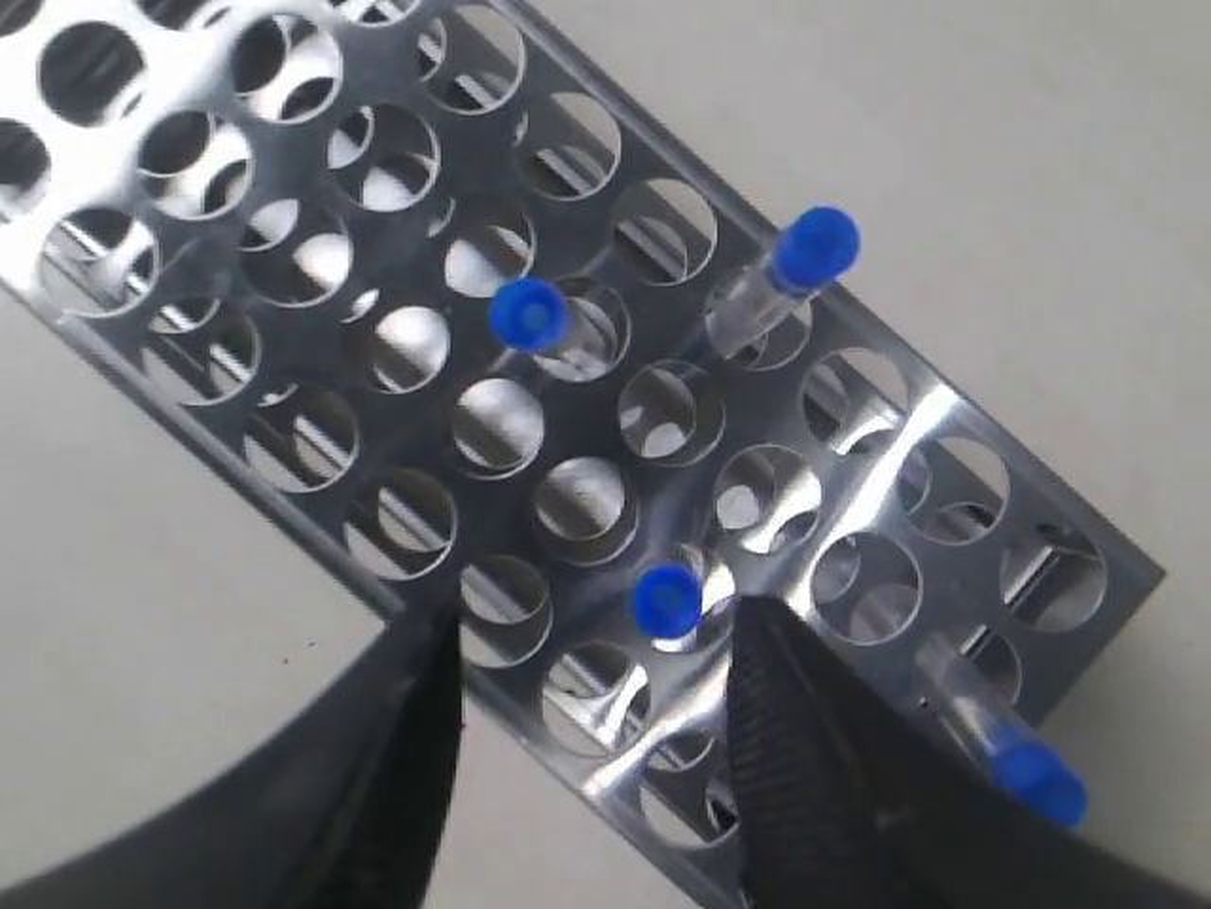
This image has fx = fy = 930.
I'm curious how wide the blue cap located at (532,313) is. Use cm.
about 1.3 cm
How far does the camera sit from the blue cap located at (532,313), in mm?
about 153 mm
